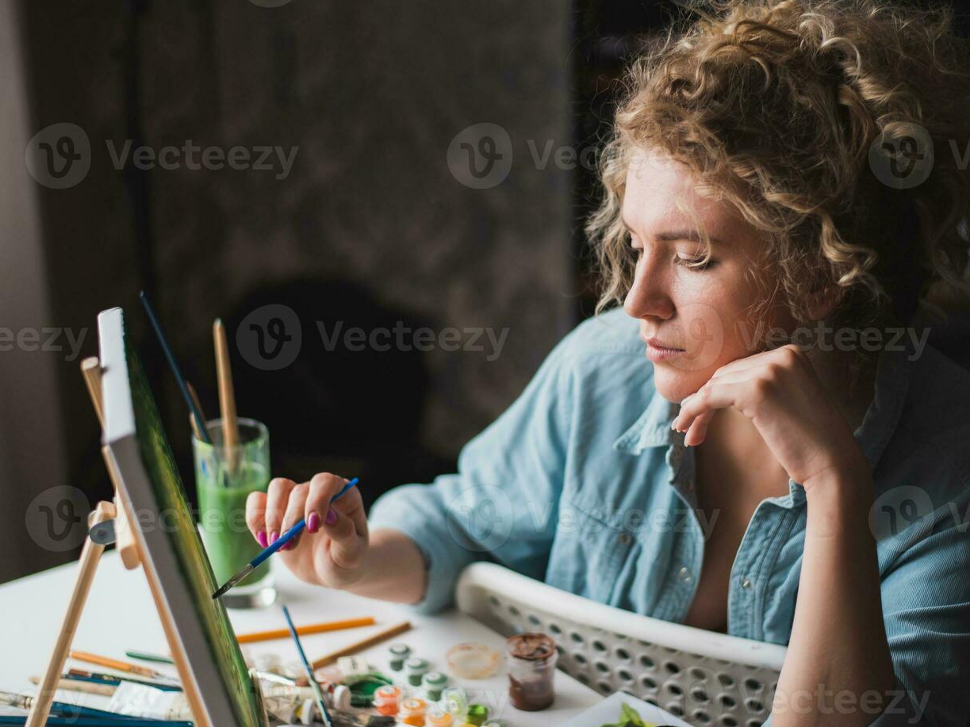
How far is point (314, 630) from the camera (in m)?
1.16
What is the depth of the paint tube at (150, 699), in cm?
98.9
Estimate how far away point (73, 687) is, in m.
1.01
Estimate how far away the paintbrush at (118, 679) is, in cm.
101.9
